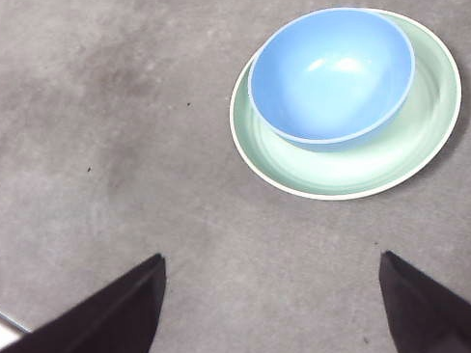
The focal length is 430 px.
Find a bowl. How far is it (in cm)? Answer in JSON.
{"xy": [331, 72], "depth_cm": 43.0}
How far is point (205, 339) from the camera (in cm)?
34.1
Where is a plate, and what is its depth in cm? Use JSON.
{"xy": [385, 158], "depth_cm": 37.1}
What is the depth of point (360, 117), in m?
0.397
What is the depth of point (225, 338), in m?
0.338
